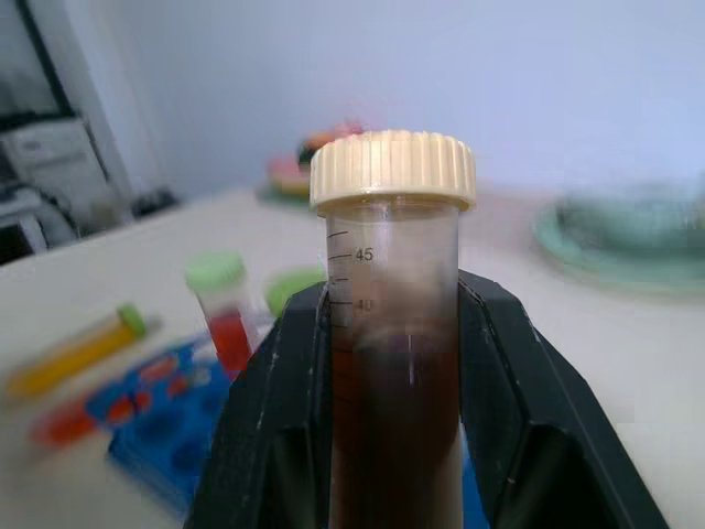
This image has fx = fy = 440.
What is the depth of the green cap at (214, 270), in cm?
25.5
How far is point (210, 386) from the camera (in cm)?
27.4
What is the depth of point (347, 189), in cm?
8.0
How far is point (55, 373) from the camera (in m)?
0.365
